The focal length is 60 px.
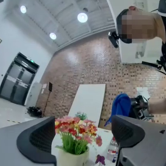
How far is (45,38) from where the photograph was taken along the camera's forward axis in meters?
4.47

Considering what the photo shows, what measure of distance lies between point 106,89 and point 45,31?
21.703 ft

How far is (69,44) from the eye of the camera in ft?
15.61

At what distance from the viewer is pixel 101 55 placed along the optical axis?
2.39 m

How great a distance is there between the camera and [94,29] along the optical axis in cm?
366.0

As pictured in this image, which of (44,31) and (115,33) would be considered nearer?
(115,33)

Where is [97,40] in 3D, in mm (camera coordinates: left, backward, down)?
(-797, -3048, -2306)

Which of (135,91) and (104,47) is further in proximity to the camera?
(104,47)

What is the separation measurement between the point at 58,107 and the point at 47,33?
625.7cm

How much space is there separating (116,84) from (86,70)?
1232mm

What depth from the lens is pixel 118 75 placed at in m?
1.72

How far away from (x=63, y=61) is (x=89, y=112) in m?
3.34

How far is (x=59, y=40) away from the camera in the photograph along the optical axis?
5.02 m

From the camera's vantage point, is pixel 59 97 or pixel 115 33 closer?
pixel 115 33

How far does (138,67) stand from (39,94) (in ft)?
16.39

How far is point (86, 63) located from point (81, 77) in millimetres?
711

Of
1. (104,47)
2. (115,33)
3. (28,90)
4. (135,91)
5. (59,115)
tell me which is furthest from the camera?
(28,90)

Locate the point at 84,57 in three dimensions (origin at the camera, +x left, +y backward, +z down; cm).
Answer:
(-4.9, -289.1, -121.8)

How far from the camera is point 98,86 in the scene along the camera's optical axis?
1811 mm

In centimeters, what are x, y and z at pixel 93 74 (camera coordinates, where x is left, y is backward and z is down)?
(-35.6, -218.2, -30.0)

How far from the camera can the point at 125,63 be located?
173.7cm

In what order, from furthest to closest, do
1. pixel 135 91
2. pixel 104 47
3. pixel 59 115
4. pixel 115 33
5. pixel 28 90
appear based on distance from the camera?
pixel 28 90 > pixel 104 47 > pixel 59 115 > pixel 135 91 > pixel 115 33

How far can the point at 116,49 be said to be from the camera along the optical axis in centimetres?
217.7
